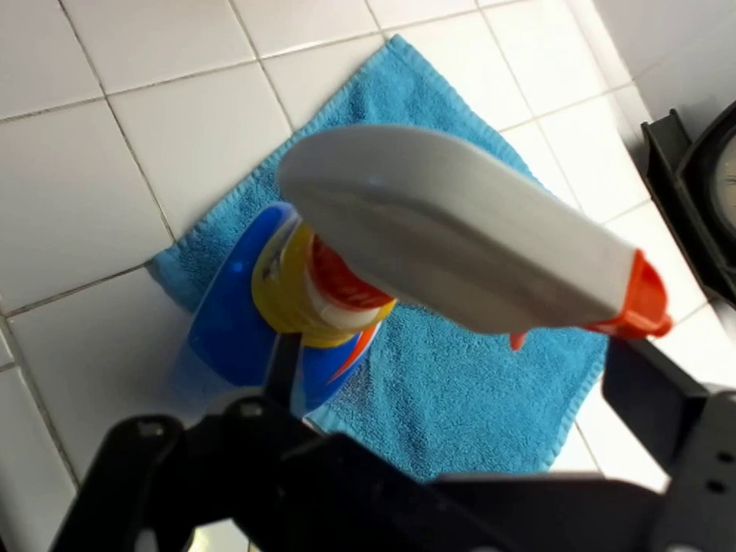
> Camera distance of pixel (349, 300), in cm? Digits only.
16.3
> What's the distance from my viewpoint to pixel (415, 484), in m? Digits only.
0.087
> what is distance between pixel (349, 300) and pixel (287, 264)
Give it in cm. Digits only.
3.1
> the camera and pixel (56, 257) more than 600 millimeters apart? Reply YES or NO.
NO
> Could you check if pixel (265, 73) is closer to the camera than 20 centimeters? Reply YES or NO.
NO
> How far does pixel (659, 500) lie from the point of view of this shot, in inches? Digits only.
3.2
